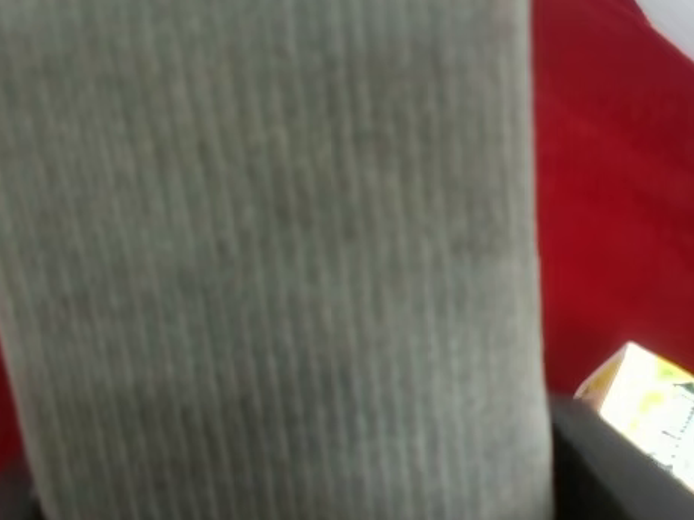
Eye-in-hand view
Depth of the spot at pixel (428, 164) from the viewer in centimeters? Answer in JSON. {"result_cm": 7.8}
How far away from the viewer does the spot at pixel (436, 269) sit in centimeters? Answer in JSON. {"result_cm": 8.1}
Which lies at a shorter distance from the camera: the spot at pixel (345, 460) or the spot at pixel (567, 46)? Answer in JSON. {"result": "spot at pixel (345, 460)"}
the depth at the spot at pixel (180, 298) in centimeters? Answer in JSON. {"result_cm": 8.0}
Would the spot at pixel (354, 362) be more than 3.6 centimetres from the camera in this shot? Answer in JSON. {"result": true}
